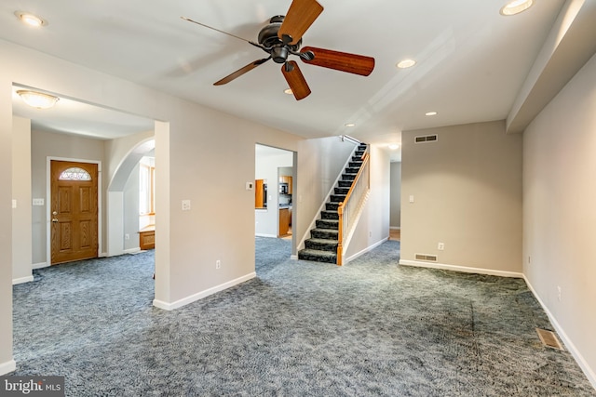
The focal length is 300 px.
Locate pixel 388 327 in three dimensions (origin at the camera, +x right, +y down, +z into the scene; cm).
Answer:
(90, 128, 298)

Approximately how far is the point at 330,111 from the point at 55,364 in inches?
152

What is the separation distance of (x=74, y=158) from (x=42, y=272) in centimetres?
220

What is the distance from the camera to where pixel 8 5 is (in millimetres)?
1826

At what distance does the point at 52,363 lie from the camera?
2354mm

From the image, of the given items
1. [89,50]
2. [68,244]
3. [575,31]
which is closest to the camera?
[575,31]

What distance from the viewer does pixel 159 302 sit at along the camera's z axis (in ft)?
11.5

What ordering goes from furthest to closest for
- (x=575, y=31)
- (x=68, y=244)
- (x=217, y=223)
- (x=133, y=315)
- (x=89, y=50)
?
(x=68, y=244) > (x=217, y=223) > (x=133, y=315) > (x=89, y=50) > (x=575, y=31)

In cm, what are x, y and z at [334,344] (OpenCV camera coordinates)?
(33, 129, 266)

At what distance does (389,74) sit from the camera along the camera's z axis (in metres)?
2.89

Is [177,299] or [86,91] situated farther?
[177,299]

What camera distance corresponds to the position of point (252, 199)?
15.5 ft

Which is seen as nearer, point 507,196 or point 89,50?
point 89,50

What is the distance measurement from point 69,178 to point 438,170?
6.90 metres

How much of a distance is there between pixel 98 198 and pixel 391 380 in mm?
6444

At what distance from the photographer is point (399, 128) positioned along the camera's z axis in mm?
5297

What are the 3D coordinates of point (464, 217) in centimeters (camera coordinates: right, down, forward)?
(276, 31, 499)

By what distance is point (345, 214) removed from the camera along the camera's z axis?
5.89m

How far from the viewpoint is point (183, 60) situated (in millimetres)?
2590

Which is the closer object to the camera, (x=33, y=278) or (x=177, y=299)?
(x=177, y=299)

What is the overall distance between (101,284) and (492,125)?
643 cm

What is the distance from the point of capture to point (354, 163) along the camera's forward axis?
8.73 meters

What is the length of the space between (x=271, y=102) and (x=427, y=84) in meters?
1.78
